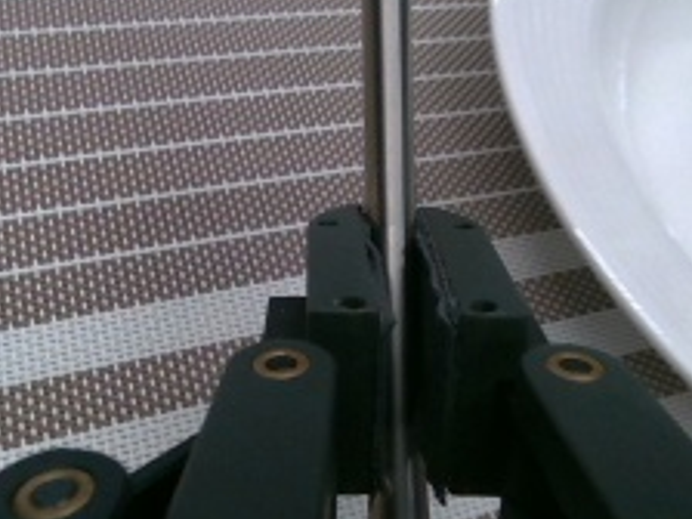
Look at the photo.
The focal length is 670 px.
what is distance of the spot at pixel (x=171, y=406) to the camera
Round it.
Answer: 0.13m
Between the spot at pixel (x=171, y=406) and the striped woven placemat at (x=122, y=137), how far is it? Round it.
Answer: 0.06m
Could you check if the striped woven placemat at (x=122, y=137) is closer to the camera than 0.08m? Return a boolean.
Answer: False
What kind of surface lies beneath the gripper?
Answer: A woven, striped mat lies beneath the gripper.
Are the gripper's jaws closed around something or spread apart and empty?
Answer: The gripper's jaws are closed around a slender metal object.
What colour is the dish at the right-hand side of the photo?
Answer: The dish is white.
